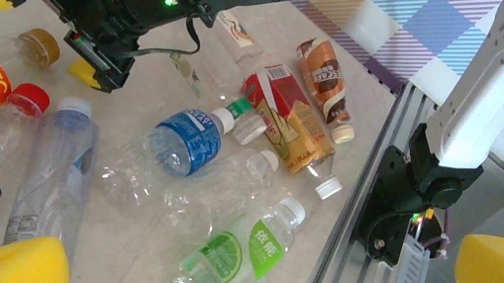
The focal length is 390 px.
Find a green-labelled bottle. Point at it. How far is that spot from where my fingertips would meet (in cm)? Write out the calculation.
Where the fingertips would meet: at (261, 257), depth ~ 9.3 cm
Green-labelled bottle: at (244, 251), depth ~ 35.9 cm
Ahead = object depth - fingertip depth = 35.9 - 9.3 = 26.6 cm
Right of the fingertips ~ -1.3 cm
Down from the fingertips ~ 9.6 cm
Total distance = sqrt(ahead**2 + right**2 + down**2) = sqrt(26.6**2 + (-1.3)**2 + 9.6**2) = 28.3 cm
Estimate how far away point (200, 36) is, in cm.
50.9
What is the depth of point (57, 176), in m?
0.331
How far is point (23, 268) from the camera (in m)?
0.077
